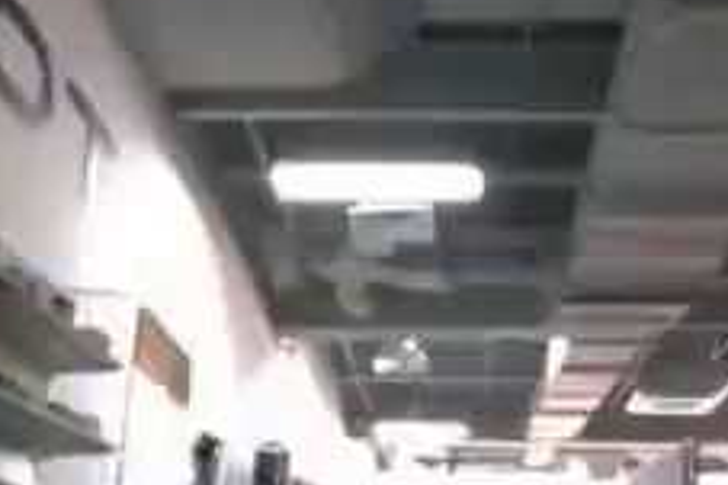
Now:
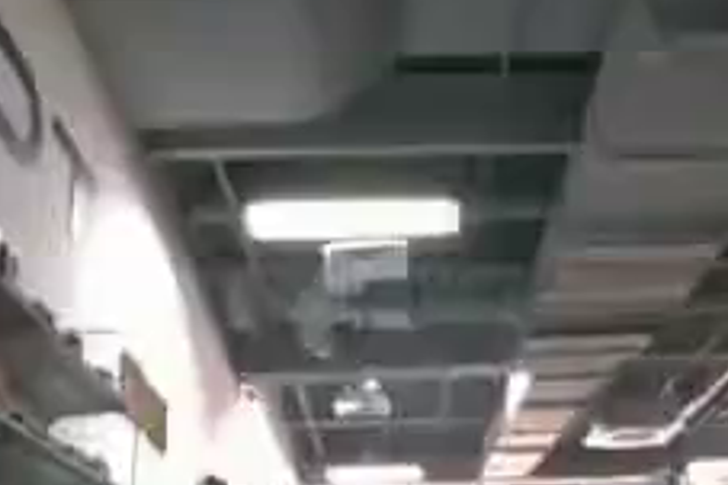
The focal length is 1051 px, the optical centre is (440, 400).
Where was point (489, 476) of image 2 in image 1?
[534, 437]
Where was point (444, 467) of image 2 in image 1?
[490, 426]
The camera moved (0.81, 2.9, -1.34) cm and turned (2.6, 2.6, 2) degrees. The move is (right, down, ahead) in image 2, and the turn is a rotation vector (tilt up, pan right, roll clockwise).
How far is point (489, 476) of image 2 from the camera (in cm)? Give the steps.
Match in image 1: (534, 437)
Lens distortion: small
With the camera's turn undone = (534, 437) rotated by (-2.6, -2.6, -2) degrees = (488, 482)
Disparity in y = 482 - 476 = 6 px, too small to triangulate
Depth by eye ≈ 465.9 cm
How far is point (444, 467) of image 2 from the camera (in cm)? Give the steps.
Match in image 1: (490, 426)
Lens distortion: small
With the camera's turn undone = (490, 426) rotated by (-2.6, -2.6, -2) degrees = (444, 473)
Disparity in y = 473 - 467 = 6 px, too small to triangulate
Depth by eye ≈ 470.7 cm
